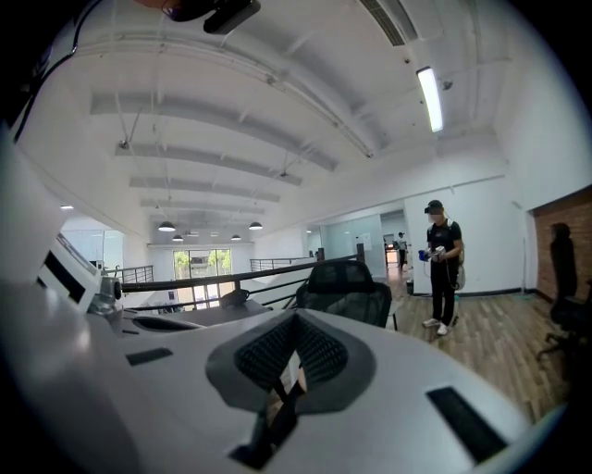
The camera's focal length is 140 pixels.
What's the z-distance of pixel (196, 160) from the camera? I'd estimate 257.2 centimeters.
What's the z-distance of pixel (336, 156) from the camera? I'd estimate 328.5 centimeters.
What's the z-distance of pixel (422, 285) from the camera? I'd estimate 225.3 centimeters.
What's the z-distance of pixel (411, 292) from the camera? I'd estimate 248.4 centimeters.
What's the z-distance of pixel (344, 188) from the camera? I'd estimate 362.8 centimeters.
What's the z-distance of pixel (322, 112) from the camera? I'd estimate 183.9 centimeters.
